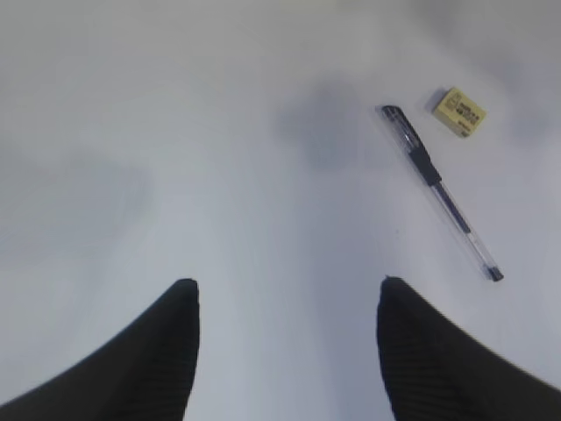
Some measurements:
<question>Now find how far the pen at (409, 139) is from the small yellow eraser at (460, 114). No need to be exact. Reply in plain English.</question>
<answer>The distance of the small yellow eraser at (460, 114) from the pen at (409, 139) is about 41 millimetres.</answer>
<question>How wide does the hand have to open to take the small yellow eraser at (460, 114)? No need to be exact. Reply in plain English.</question>
<answer>The width of the small yellow eraser at (460, 114) is 31 millimetres.</answer>
<question>How far away does the small yellow eraser at (460, 114) sit from the point where this was shot? No need to be exact. Reply in plain English.</question>
<answer>The small yellow eraser at (460, 114) appears at a camera distance of 319 millimetres.</answer>
